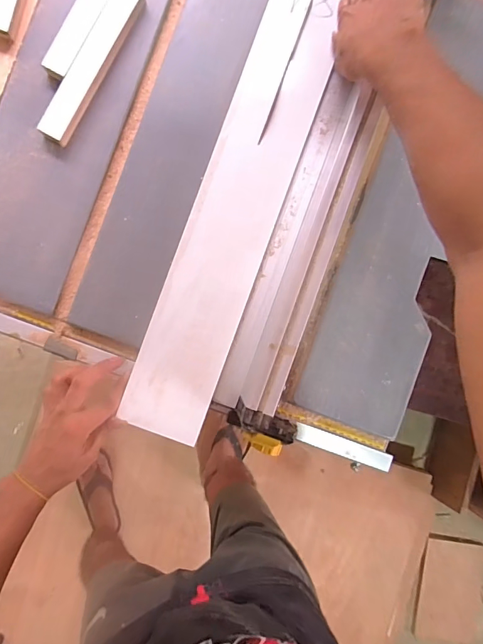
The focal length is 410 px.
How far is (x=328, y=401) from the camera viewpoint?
0.529m

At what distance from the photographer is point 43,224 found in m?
0.493

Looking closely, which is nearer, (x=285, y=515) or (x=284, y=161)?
(x=284, y=161)

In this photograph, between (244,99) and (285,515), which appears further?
(285,515)

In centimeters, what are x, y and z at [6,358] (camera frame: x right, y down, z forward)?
(-76.9, 11.8, 129.3)

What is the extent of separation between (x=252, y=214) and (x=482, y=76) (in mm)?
344

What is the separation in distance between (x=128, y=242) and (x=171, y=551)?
102.8 cm

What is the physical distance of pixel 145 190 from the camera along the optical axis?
0.500 m

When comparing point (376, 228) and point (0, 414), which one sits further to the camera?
point (0, 414)

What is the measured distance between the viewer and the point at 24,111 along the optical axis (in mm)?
483

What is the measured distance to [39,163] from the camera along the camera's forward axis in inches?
19.30

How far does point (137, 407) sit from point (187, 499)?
86.4cm

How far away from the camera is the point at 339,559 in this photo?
1.339m

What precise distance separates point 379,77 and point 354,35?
66 millimetres

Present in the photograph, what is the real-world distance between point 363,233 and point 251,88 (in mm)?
225

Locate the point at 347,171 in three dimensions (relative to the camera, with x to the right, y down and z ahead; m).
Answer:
(0.113, -0.163, 0.450)

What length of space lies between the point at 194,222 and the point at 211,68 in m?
0.193

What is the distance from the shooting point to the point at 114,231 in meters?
0.503

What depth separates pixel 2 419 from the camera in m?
1.313

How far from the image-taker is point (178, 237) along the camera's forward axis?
0.493 m

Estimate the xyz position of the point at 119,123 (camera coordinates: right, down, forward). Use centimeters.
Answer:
(-15.5, -25.2, 50.4)
